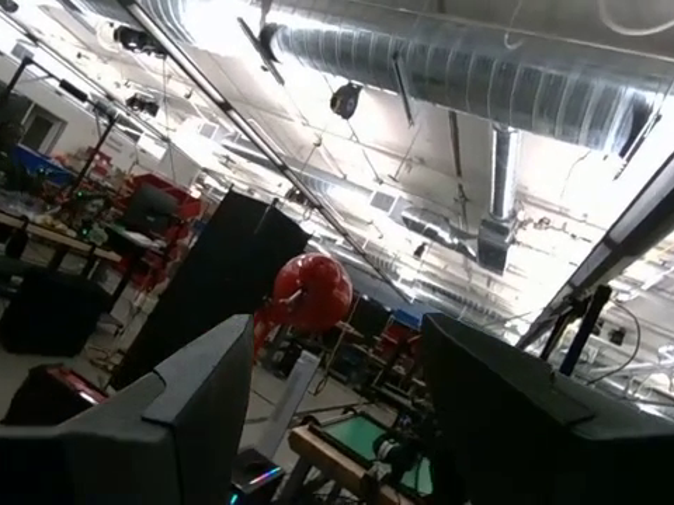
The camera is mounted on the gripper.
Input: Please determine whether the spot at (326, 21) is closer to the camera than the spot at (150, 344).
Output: yes
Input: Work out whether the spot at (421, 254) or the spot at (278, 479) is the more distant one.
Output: the spot at (421, 254)
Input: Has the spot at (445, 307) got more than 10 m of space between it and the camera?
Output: no
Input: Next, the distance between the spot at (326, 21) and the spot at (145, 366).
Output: 2.7 m
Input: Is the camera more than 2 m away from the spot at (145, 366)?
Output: yes
